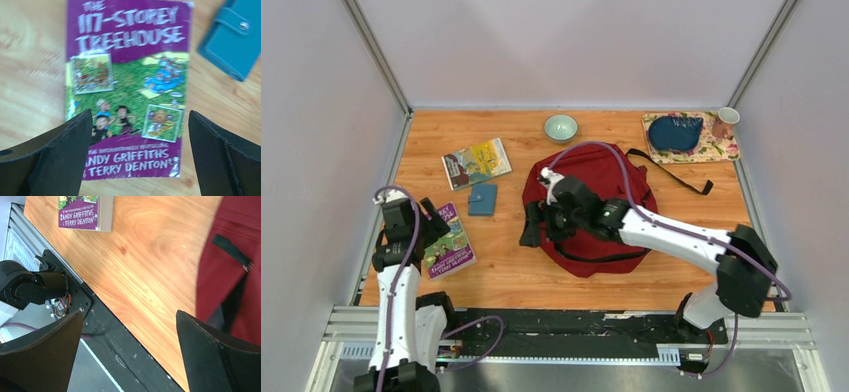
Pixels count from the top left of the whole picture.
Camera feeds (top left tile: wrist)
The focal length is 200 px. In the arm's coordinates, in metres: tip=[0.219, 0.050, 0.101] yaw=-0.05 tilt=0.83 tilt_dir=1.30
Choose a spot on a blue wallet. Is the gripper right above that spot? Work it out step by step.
Blue wallet: at (240, 30)
Where the gripper would land: (124, 99)
Gap right in the image ≈ 0.143 m
Gap up in the image ≈ 0.082 m
Image right, in the arm's axes = (cos(yaw), sin(yaw)) = (cos(-0.05), sin(-0.05)) = (0.999, -0.050)
Image up, in the arm's axes = (-sin(yaw), cos(yaw)) = (0.050, 0.999)
Move = gap right · image right + gap up · image up = 0.143 · (0.999, -0.050) + 0.082 · (0.050, 0.999) = (0.147, 0.075) m
Target = tip + move = (0.219, 0.050) + (0.147, 0.075) = (0.366, 0.125) m
Length of the move = √(0.147² + 0.075²) = 0.165 m
Lined up (within 0.02 m)? 0.165 ≥ 0.02, so no
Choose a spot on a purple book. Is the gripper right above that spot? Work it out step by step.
Purple book: at (127, 68)
Where the gripper would land: (124, 99)
Gap right in the image ≈ 0.003 m
Gap up in the image ≈ 0.033 m
Image right, in the arm's axes = (cos(yaw), sin(yaw)) = (cos(-0.05), sin(-0.05)) = (0.999, -0.050)
Image up, in the arm's axes = (-sin(yaw), cos(yaw)) = (0.050, 0.999)
Move = gap right · image right + gap up · image up = 0.003 · (0.999, -0.050) + 0.033 · (0.050, 0.999) = (0.005, 0.033) m
Target = tip + move = (0.219, 0.050) + (0.005, 0.033) = (0.224, 0.083) m
Length of the move = √(0.005² + 0.033²) = 0.033 m
Lined up (within 0.02 m)? 0.033 ≥ 0.02, so no
